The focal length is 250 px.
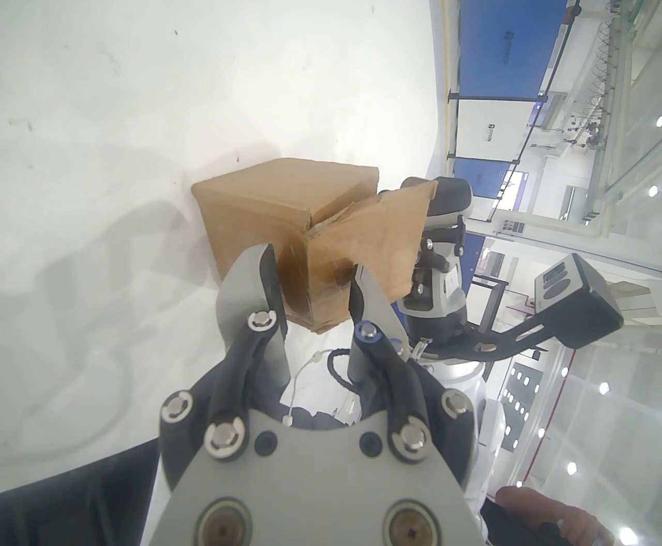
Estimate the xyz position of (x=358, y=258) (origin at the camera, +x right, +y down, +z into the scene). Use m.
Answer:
(0.020, -0.008, 0.134)

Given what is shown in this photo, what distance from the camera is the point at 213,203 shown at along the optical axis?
0.444ft

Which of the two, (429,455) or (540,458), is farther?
(540,458)

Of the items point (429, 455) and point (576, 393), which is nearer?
point (429, 455)

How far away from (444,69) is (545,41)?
1.054m

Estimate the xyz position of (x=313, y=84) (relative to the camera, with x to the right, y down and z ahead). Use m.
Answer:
(-0.007, -0.154, 0.197)

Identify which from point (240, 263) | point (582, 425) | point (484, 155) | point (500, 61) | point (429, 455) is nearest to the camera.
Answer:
point (429, 455)

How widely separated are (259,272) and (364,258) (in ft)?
0.199

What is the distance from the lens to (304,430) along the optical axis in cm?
6.1

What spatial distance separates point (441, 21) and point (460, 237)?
3330 mm

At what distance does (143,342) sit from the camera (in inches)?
5.51

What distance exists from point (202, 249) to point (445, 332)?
0.669ft

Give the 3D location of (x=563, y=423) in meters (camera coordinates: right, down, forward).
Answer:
(5.218, 3.240, 4.852)

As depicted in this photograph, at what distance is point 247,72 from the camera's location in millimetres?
146

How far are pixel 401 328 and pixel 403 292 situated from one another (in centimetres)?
8.4

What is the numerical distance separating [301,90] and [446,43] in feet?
12.049

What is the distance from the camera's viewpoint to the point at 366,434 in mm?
62

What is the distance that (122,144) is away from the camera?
105mm

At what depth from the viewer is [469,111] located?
3329 mm

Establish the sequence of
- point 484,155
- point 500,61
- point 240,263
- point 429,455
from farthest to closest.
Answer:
point 484,155
point 500,61
point 240,263
point 429,455

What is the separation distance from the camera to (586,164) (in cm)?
457.8

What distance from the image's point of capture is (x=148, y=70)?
10.4cm

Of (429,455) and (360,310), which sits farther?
(360,310)
